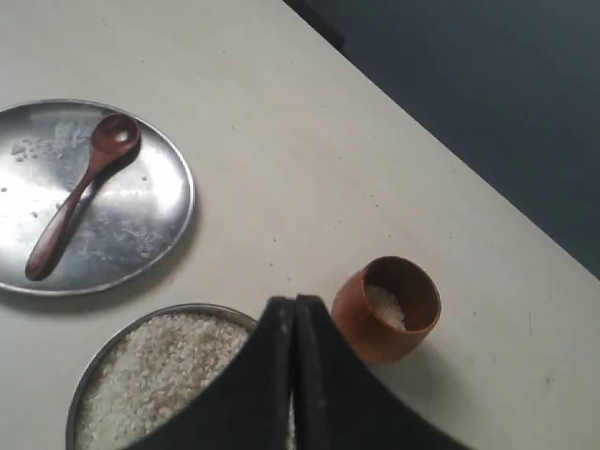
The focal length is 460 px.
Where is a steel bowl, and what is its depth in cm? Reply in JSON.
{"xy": [223, 313], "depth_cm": 32.2}
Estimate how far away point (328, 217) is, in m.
0.484
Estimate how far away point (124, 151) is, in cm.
43.6
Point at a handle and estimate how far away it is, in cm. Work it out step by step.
Location: (42, 253)
Edges: (30, 279), (79, 182)
Size in the image = √((79 − 30)² + (279 − 182)²) = 109 px
True size ≈ 9.2 cm
Distance = focal length × true size / size in the image = 460 × 9.2 / 109 = 38.8 cm
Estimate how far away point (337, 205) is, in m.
0.499
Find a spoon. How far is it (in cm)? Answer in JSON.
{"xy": [115, 136], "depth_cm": 44.3}
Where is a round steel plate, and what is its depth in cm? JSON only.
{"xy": [134, 215], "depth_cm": 41.2}
